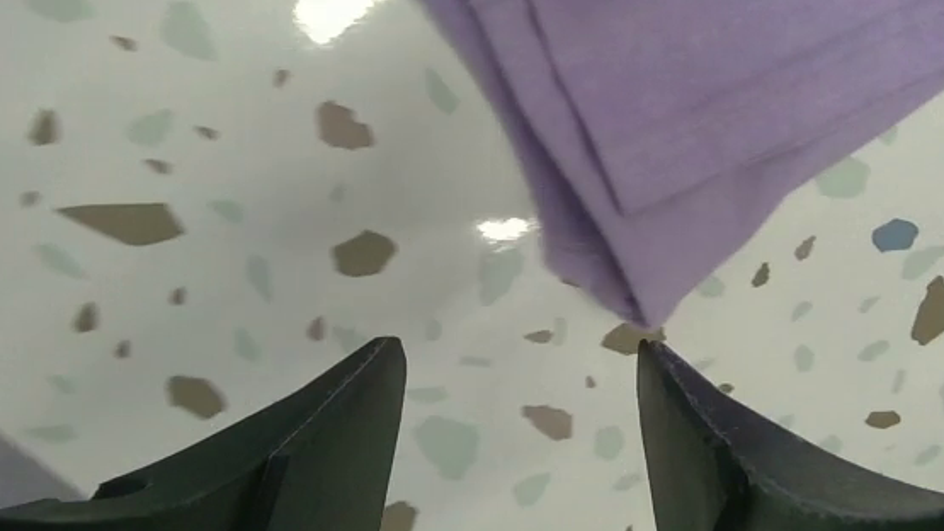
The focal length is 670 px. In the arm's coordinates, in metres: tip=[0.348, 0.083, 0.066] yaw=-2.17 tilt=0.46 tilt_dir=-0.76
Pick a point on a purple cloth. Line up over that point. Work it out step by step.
Purple cloth: at (693, 16)
Spot straight below the gripper: (509, 247)
Error right in the picture ≈ 0.052 m
Error up in the picture ≈ 0.069 m
Picture right, in the arm's axes = (cos(yaw), sin(yaw)) = (cos(-2.17), sin(-2.17)) = (-0.564, -0.826)
Picture up, in the arm's axes = (-sin(yaw), cos(yaw)) = (0.826, -0.564)
Move = error right × picture right + error up × picture up = 0.052 × (-0.564, -0.826) + 0.069 × (0.826, -0.564) = (0.028, -0.082) m
Goal = tip + move = (0.348, 0.083) + (0.028, -0.082) = (0.376, 0.001) m
Distance to move = √(0.028² + (-0.082)²) = 0.087 m
Already lined up (within 0.02 m)? 0.087 ≥ 0.02, so no
